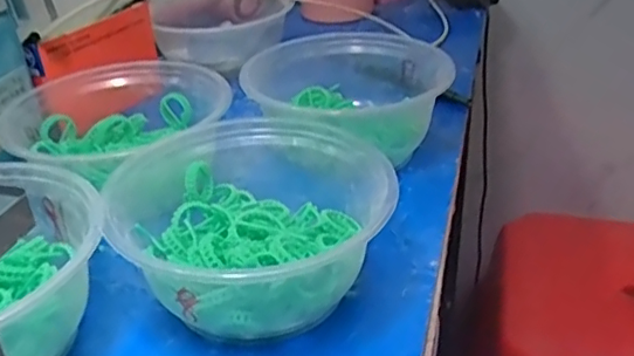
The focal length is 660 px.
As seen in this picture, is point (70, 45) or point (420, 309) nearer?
point (420, 309)

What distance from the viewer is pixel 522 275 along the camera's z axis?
30.07 inches

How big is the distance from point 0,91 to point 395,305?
0.27 m

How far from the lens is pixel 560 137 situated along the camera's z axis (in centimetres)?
84.4

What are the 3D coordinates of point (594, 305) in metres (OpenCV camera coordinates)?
(0.291, 0.133, 0.691)

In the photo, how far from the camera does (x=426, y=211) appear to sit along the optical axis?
0.39 m

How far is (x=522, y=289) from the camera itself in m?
0.74

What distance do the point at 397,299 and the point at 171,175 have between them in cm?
13.3

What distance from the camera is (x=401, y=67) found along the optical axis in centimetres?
46.8

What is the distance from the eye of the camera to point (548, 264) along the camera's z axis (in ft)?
2.54

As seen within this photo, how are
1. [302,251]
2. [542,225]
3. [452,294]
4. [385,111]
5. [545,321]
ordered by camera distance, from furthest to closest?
[452,294] > [542,225] > [545,321] > [385,111] > [302,251]

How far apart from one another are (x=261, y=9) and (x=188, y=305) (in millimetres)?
464

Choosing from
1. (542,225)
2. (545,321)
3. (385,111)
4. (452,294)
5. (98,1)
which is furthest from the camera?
(452,294)

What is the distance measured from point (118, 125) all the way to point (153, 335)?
16.1 centimetres

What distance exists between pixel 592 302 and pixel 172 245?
0.53m

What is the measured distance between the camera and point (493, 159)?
101.2 centimetres

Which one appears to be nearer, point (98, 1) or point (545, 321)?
point (98, 1)

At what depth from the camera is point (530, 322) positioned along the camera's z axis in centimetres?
67.6

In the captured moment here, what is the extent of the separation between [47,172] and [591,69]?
1.722 feet

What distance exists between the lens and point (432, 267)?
0.34m

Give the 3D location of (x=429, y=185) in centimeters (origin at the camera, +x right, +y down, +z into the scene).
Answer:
(7.0, 0.5, 40.9)

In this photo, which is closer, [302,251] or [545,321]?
[302,251]

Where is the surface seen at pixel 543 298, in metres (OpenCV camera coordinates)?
(0.248, 0.131, 0.722)
